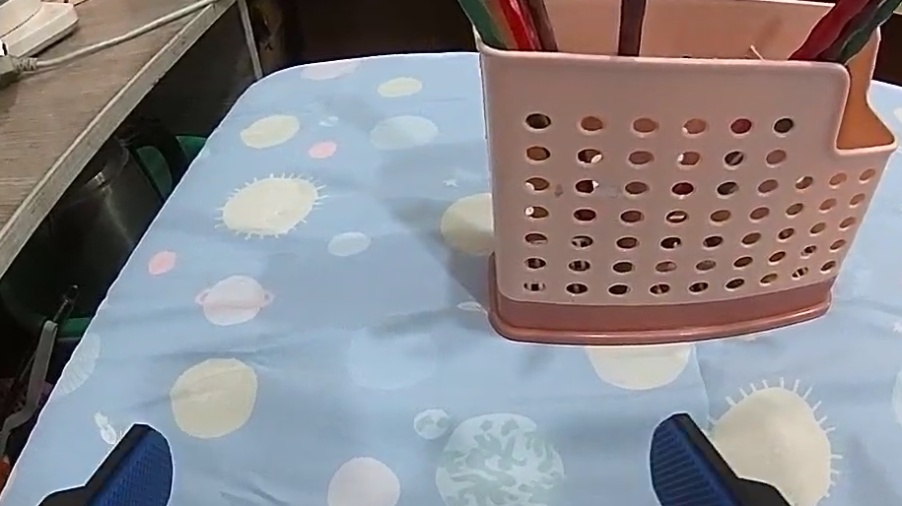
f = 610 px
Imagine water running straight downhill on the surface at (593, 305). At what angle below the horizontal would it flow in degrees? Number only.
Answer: 86
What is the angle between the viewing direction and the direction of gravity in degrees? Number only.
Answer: 46
